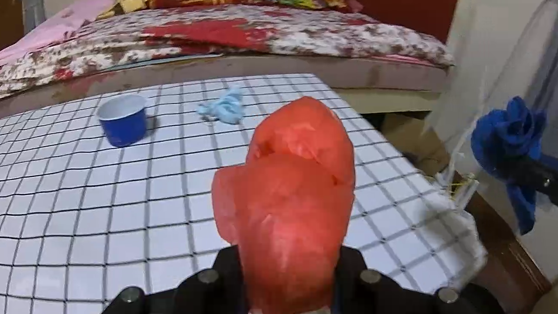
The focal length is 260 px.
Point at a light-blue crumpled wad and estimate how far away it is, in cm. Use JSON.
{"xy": [222, 109], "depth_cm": 38.8}
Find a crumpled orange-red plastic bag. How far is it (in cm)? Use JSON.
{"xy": [291, 201], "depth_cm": 8.8}
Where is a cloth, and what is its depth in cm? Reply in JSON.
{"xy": [508, 132], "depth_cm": 11.6}
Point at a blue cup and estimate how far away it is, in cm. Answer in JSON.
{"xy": [123, 119], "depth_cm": 29.9}
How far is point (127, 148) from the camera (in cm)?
32.3
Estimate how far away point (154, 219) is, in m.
0.240
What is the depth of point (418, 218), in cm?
27.2
